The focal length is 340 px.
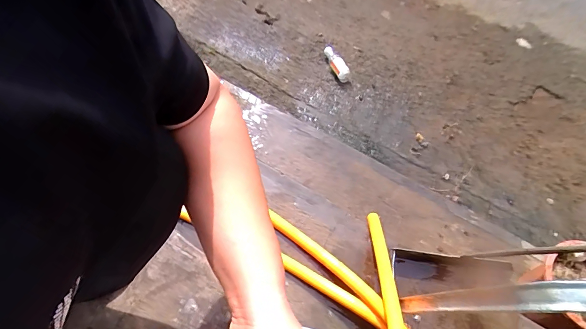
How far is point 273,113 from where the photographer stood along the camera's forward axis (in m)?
1.242

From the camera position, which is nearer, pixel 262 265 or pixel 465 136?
pixel 262 265

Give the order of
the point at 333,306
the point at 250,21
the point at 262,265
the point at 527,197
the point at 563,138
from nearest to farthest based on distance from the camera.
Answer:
the point at 262,265
the point at 333,306
the point at 527,197
the point at 563,138
the point at 250,21

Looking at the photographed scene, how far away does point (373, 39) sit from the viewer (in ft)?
5.484

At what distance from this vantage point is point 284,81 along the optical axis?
1616 mm

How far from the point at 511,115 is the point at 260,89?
1181 mm

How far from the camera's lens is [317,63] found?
1670mm

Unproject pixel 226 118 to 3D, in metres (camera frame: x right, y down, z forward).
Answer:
(-0.071, -0.049, 0.363)

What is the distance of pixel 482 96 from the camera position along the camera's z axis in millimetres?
1591

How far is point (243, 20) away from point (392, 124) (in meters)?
1.006

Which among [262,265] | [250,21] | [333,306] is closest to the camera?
[262,265]

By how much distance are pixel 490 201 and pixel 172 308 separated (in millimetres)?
1314

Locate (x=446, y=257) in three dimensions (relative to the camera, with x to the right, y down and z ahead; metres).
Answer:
(0.334, 0.203, 0.738)

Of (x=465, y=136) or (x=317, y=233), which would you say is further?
(x=465, y=136)

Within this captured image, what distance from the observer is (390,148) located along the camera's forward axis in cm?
150.0

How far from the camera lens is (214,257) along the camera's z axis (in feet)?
1.025

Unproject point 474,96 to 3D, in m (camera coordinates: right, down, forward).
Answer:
(0.842, -0.315, 1.577)

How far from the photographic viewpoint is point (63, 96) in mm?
177

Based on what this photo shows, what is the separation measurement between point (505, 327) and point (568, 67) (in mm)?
1581

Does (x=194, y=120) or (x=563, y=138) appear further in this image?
(x=563, y=138)

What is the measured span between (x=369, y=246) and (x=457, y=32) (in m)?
1.450

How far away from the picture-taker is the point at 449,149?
1.490 metres

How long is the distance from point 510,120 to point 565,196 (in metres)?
0.389
